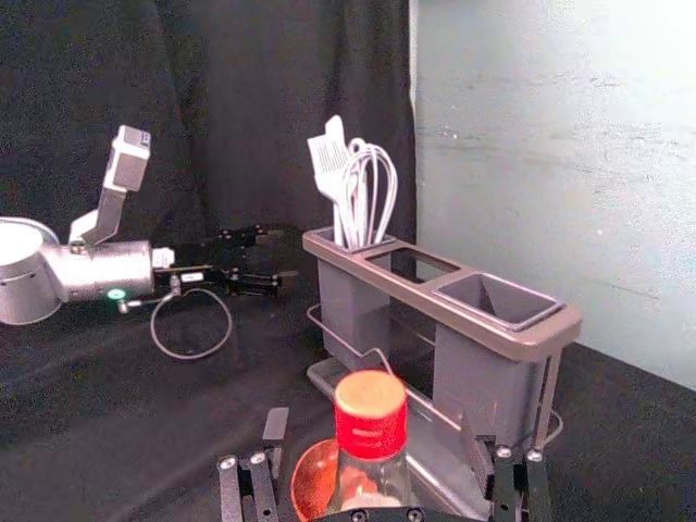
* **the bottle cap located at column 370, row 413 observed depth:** 0.161 metres
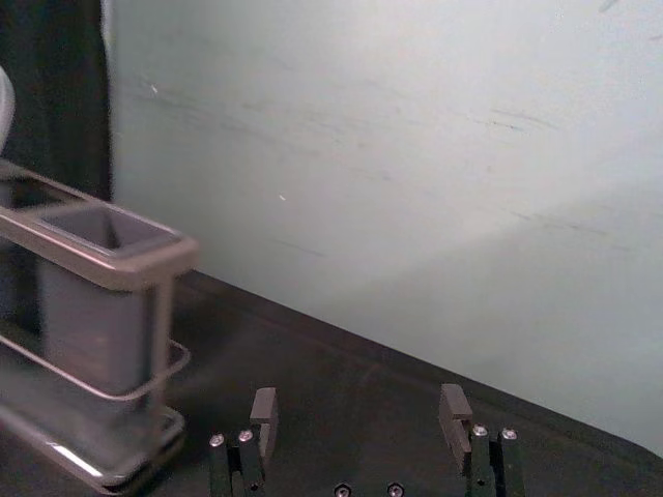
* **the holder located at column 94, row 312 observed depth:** 0.213 metres
